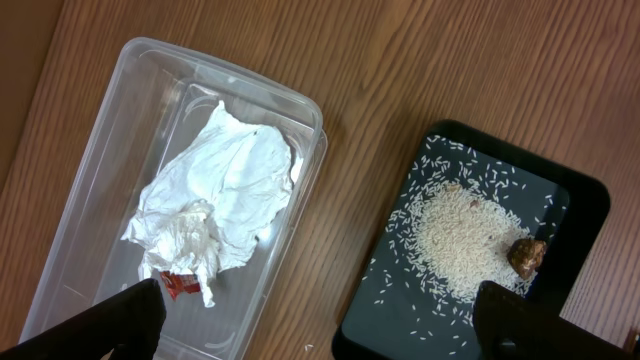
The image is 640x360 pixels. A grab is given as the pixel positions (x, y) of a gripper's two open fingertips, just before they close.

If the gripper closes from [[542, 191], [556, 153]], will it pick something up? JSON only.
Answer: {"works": true}

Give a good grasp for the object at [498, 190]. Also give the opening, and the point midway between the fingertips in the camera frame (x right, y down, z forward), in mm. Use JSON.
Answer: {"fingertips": [[501, 215], [532, 142]], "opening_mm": 83, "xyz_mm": [211, 0, 341]}

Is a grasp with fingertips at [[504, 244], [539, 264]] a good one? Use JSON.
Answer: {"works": true}

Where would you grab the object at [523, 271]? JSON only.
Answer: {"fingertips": [[504, 280], [539, 228]]}

